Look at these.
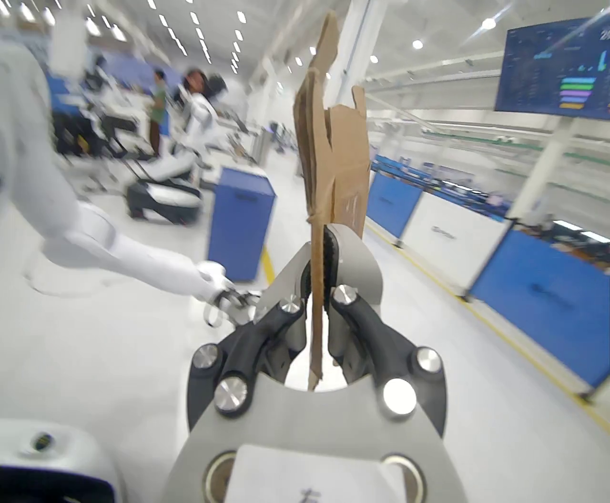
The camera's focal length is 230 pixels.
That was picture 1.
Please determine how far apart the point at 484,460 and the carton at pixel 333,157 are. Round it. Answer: about 2.0 metres
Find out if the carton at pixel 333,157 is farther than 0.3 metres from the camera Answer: nope
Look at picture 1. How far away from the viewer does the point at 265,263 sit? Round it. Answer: about 2.5 metres
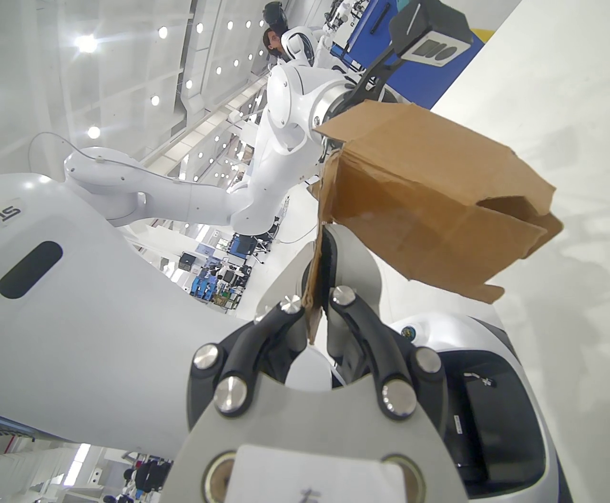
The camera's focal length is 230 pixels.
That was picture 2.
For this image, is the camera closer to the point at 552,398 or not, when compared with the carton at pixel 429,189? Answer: nope
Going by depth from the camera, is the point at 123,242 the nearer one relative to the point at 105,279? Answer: nope
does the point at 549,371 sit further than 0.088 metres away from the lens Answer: yep
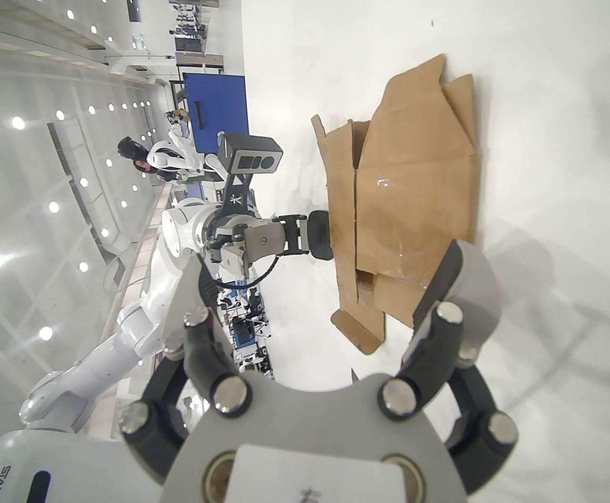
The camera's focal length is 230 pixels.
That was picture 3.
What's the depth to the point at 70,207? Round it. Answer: about 4.3 metres
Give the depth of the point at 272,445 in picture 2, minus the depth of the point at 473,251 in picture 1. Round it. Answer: -3.0 metres
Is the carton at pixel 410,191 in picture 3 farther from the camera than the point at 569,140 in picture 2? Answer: nope
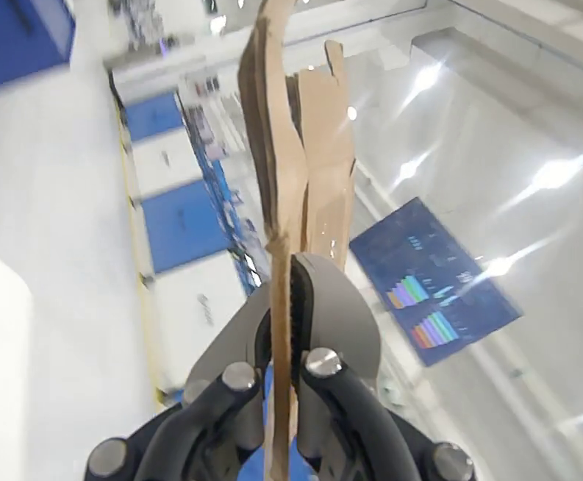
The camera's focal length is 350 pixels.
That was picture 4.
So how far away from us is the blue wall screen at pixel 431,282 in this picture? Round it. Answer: about 4.3 metres
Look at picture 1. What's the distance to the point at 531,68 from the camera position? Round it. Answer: about 2.7 metres
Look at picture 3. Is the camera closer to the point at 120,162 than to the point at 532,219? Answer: nope
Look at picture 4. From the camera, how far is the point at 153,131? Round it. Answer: about 5.2 metres
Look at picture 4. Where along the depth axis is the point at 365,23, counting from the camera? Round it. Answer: about 4.8 metres
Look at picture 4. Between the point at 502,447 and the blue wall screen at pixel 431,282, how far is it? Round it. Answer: about 2.1 metres
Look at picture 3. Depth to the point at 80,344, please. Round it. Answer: about 4.1 metres
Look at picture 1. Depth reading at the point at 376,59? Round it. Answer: about 6.1 metres
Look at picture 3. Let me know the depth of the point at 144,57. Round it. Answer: about 4.6 metres
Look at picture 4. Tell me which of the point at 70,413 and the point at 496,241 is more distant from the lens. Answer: the point at 496,241
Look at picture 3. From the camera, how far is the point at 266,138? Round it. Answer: about 0.3 metres
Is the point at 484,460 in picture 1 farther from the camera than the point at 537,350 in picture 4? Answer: nope
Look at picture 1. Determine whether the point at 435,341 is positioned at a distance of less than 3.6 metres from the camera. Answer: yep
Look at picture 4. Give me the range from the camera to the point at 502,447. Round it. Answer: about 4.0 metres
